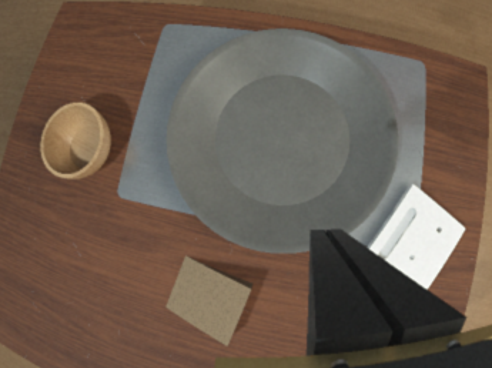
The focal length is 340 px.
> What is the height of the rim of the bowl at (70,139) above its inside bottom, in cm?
4.4
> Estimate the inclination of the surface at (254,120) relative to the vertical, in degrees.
90
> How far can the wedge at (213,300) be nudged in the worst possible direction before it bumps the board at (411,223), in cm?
13.3
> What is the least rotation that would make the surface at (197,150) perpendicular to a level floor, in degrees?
64
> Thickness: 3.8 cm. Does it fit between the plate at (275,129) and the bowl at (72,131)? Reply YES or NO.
YES
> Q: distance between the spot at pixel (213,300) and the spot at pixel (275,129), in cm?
21.8
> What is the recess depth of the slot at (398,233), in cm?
0.9
